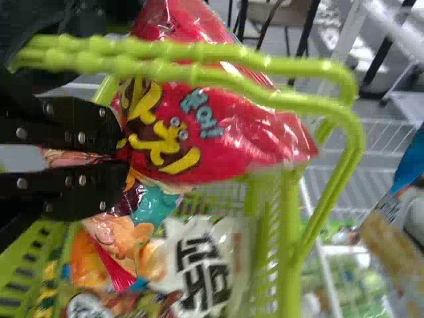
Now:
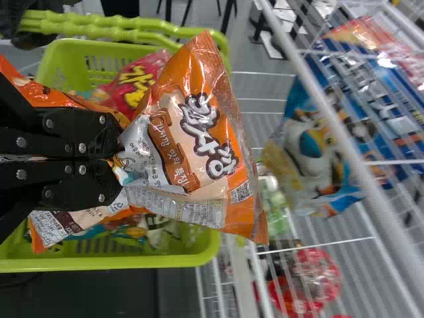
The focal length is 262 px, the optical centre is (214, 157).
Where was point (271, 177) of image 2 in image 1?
[365, 251]
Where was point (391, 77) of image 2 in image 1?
out of view
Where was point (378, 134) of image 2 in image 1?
out of view
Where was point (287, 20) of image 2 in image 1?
[363, 59]
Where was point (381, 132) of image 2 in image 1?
out of view
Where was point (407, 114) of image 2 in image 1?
out of view
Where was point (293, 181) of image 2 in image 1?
out of view
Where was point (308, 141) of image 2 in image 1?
out of view
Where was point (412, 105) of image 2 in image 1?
out of view
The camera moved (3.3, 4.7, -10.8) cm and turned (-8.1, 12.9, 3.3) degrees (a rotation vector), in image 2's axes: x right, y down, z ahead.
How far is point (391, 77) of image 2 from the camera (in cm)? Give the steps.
Match in image 1: out of view, so can't triangulate
Depth by eye ≈ 37.4 cm
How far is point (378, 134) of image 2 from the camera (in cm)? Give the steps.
Match in image 1: out of view, so can't triangulate
Depth by eye ≈ 35.9 cm
